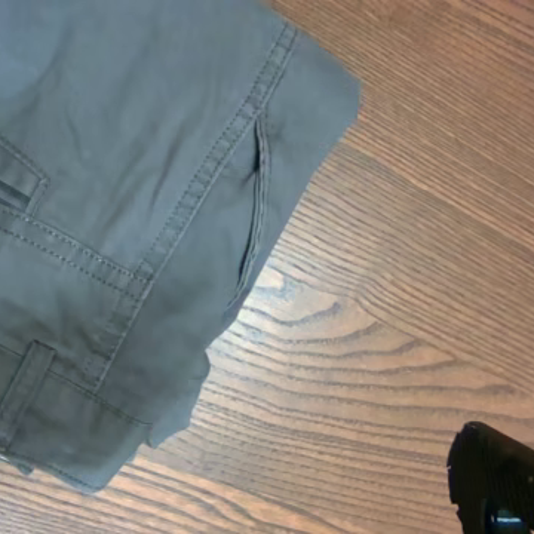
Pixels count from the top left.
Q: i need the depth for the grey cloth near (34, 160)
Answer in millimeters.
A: about 212 millimetres
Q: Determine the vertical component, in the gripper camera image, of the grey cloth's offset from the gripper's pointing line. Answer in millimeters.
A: up: 21 millimetres
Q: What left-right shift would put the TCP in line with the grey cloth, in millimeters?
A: left: 84 millimetres
